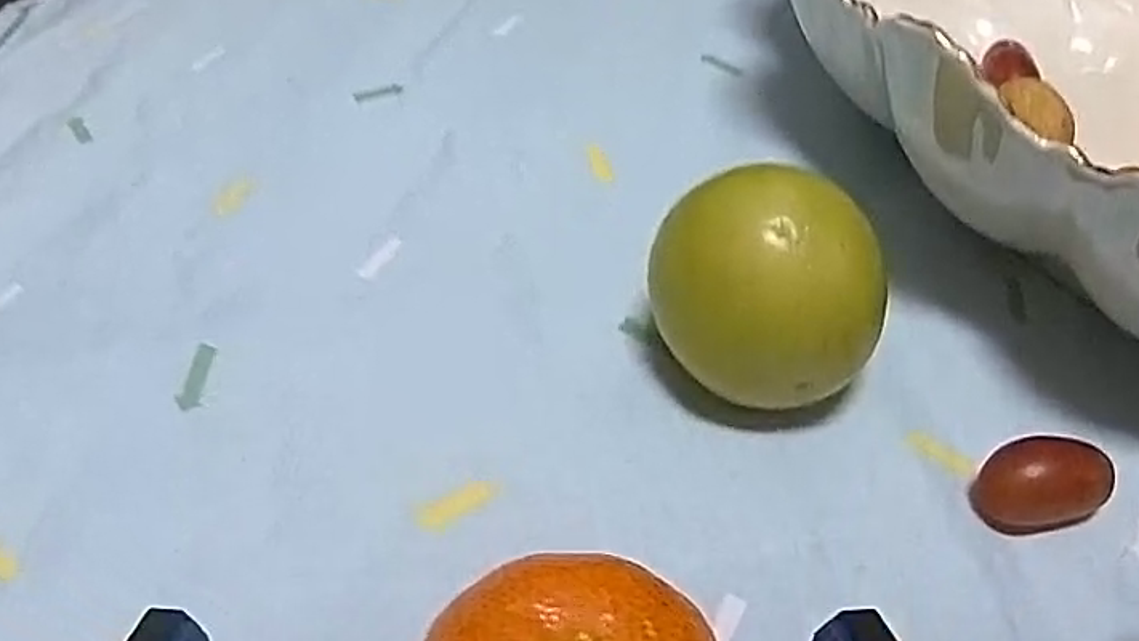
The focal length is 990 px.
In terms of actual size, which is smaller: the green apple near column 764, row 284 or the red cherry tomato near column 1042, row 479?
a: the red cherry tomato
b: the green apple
a
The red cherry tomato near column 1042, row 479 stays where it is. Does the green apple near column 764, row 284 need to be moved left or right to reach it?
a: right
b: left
a
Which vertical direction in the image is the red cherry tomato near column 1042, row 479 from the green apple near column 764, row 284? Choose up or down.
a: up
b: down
b
